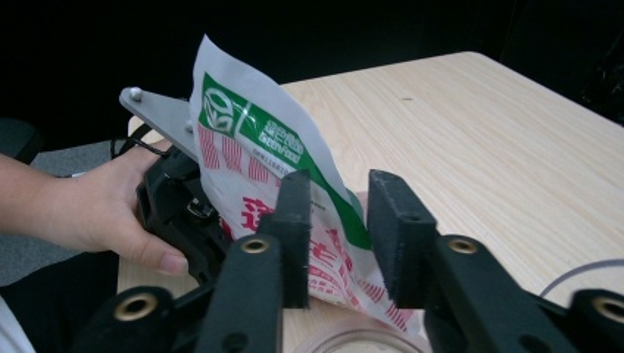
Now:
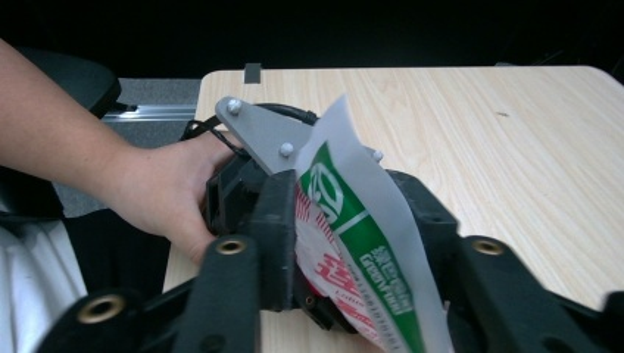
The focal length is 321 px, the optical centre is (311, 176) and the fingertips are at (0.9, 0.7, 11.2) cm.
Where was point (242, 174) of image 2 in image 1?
[165, 167]
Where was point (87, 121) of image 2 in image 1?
[9, 163]
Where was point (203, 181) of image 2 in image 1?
[134, 188]
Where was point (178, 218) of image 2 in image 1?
[113, 224]
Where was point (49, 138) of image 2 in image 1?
out of view
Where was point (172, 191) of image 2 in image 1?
[105, 203]
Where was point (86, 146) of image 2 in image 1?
[10, 184]
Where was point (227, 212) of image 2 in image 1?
[157, 205]
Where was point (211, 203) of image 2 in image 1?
[143, 204]
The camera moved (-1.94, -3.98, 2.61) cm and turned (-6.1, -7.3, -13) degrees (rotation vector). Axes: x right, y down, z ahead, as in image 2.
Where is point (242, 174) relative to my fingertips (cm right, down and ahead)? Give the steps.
Same point in image 1: (165, 167)
Lens distortion: small
With the camera's turn undone = (165, 167) rotated by (6.1, 7.3, 13) degrees = (219, 107)
Disparity in y = 107 - 174 = -67 px
Pixels from centre = 107 - 176 = -69 px
Depth = (focal length × move down - pixels from centre × move ahead) / disparity = (321 × (-3.98) - (-69) × 2.61) / (-67) = (-1277.58 - (-180.09)) / (-67) = -1097.49 / (-67) = 16.4 cm
Right of the camera = (x - centre x) × depth / focal length = (242 - 311) × 16.4 / 321 = -3.5 cm
Down from the camera = (y - centre y) × depth / focal length = (174 - 176) × 16.4 / 321 = -0.1 cm
From the fingertips = (right, down, depth) - fingertips = (-3.5, -0.1, 16.4) - (0.9, 0.7, 11.2) = (-4.4, -0.8, 5.2) cm
If I closed now, would that point be between the fingertips? no
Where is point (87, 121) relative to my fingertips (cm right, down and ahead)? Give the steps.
Same point in image 1: (9, 163)
Lens distortion: small
With the camera's turn undone = (9, 163) rotated by (6.1, 7.3, 13) degrees = (86, 74)
Disparity in y = 74 - 121 = -47 px
Pixels from centre = 74 - 176 = -102 px
Depth = (focal length × move down - pixels from centre × move ahead) / disparity = (321 × (-3.98) - (-102) × 2.61) / (-47) = (-1277.58 - (-266.22)) / (-47) = -1011.36 / (-47) = 21.5 cm
Right of the camera ≈ -15.2 cm
Down from the camera ≈ -3.7 cm
From the fingertips = (right, down, depth) - fingertips = (-15.2, -3.7, 21.5) - (0.9, 0.7, 11.2) = (-16.1, -4.4, 10.3) cm
If I closed now, would that point be between the fingertips? no
